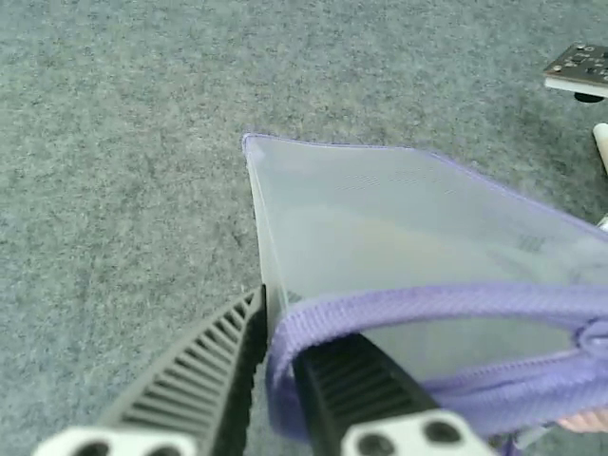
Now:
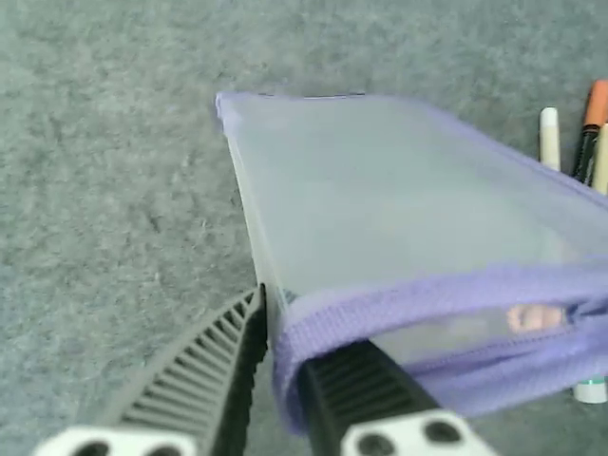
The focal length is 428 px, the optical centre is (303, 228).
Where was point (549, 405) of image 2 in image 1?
out of view
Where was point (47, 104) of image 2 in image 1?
[142, 147]
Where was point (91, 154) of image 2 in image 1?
[180, 184]
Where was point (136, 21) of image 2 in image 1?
[215, 83]
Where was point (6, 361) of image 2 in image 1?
[94, 376]
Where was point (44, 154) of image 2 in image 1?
[139, 185]
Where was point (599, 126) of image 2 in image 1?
out of view
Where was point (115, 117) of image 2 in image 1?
[201, 154]
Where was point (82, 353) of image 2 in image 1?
hidden
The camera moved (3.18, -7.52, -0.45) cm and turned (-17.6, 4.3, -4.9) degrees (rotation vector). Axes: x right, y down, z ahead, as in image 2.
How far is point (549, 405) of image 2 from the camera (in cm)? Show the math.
In image 1: out of view, so can't triangulate
Estimated depth ≈ 30.7 cm
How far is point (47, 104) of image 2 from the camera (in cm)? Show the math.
In image 1: (142, 147)
Lens distortion: small
With the camera's turn undone = (142, 147) rotated by (17.6, -4.3, 4.9) degrees = (96, -26)
Parallax in y = -26 - 104 = -130 px
Pixels from centre = -26 - 228 = -254 px
Depth = (focal length × move down - pixels from centre × move ahead) / parallax = (428 × (-7.52) - (-254) × (-0.45)) / (-130) = (-3218.56 - 114.3) / (-130) = -3332.86 / (-130) = 25.6 cm
